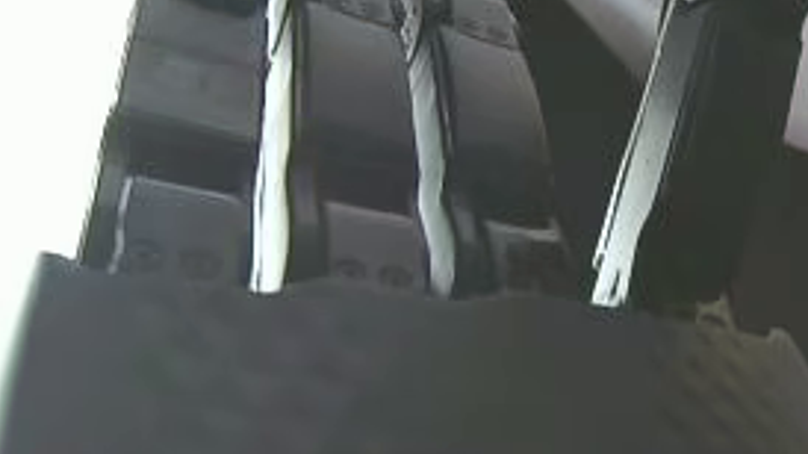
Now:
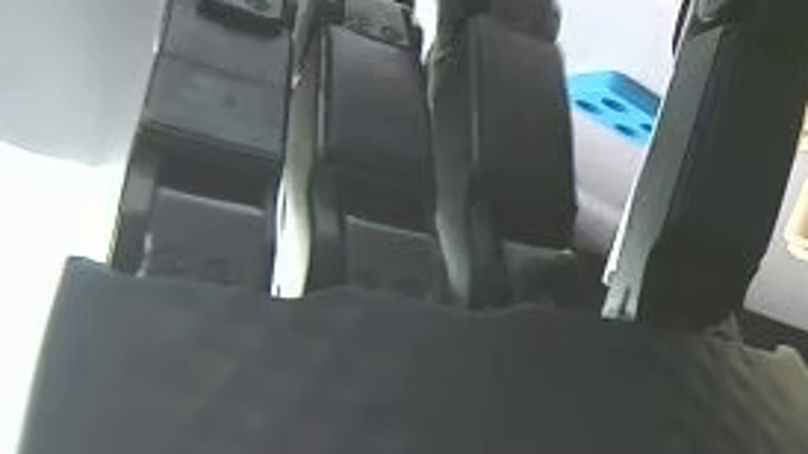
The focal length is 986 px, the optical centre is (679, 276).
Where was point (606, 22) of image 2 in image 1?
out of view
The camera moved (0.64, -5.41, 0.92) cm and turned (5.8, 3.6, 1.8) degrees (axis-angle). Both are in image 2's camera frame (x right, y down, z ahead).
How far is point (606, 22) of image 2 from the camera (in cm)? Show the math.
Same point in image 1: out of view, so can't triangulate
Depth by eye ~ 32.0 cm
